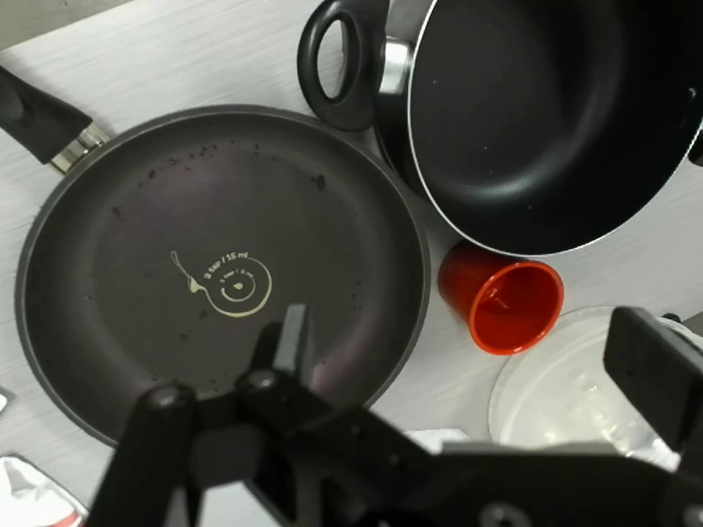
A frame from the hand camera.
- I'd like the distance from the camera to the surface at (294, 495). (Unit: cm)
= 10.5
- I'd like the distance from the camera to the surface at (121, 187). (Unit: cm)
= 41.4
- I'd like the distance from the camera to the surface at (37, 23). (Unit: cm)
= 38.9
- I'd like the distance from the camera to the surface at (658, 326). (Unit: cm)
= 14.1
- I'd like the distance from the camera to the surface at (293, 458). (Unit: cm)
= 9.8
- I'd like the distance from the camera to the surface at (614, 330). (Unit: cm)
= 15.8
